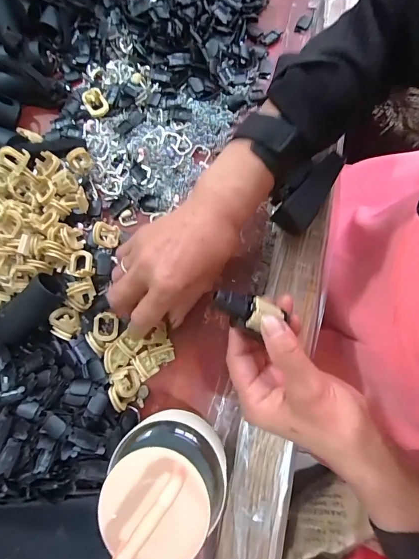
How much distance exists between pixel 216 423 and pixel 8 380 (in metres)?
0.177

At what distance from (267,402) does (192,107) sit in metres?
0.288

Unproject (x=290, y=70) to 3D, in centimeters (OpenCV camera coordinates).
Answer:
(5.7, -15.0, 24.7)

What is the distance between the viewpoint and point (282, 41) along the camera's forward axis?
38.0cm

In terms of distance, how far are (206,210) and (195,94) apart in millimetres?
170

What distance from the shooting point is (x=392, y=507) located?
0.215 meters

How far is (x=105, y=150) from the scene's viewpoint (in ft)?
1.184

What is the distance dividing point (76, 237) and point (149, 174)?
3.75 inches

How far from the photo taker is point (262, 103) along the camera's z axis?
14.40 inches

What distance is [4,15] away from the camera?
0.362m

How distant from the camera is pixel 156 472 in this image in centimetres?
19.9

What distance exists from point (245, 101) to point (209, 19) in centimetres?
9.3

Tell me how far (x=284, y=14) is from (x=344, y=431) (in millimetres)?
430

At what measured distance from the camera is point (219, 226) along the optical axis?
0.254 m

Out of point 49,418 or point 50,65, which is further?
point 50,65

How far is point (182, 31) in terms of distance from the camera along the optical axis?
34.5 cm

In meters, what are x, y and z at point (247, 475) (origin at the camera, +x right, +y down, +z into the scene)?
(0.028, 0.150, 0.281)

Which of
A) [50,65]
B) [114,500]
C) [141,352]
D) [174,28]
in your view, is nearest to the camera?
[114,500]

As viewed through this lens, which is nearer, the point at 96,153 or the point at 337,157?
the point at 337,157

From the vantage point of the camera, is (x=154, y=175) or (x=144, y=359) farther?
(x=154, y=175)

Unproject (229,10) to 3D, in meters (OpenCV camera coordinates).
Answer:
(0.021, -0.286, 0.359)

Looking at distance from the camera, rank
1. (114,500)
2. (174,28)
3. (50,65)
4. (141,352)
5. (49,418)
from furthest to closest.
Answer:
(50,65), (174,28), (141,352), (49,418), (114,500)

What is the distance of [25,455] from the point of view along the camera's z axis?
268 millimetres
